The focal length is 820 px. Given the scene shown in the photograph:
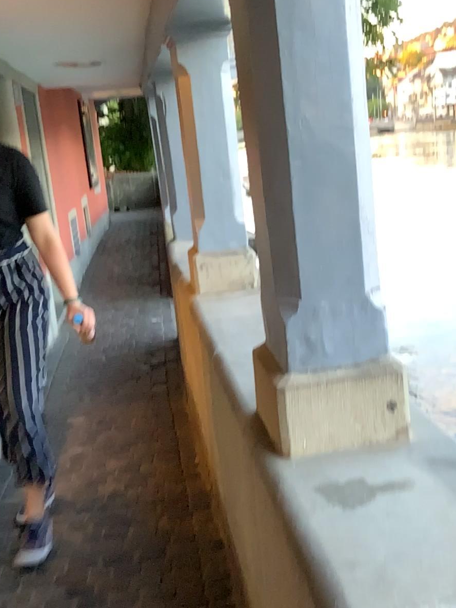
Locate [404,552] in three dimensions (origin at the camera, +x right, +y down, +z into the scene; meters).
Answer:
(0.28, 0.40, 1.29)

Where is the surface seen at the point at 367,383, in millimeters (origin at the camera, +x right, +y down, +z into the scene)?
(290, 166, 1704)

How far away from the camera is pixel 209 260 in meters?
3.71

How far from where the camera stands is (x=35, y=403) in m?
2.90

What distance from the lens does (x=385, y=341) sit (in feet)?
6.37

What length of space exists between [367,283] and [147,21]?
10.3 feet

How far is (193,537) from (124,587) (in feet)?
1.26

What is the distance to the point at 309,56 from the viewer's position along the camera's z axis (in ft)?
5.24

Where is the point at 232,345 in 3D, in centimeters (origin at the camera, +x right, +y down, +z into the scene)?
(1, 13, 266)

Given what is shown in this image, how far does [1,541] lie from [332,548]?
202 cm

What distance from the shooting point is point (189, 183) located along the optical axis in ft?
12.2

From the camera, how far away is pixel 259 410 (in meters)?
1.96

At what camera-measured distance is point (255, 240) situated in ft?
5.95

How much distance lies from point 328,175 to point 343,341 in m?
0.34

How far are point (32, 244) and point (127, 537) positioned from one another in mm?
1117

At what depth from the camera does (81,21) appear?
4.30 m

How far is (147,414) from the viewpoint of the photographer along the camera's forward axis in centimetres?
436
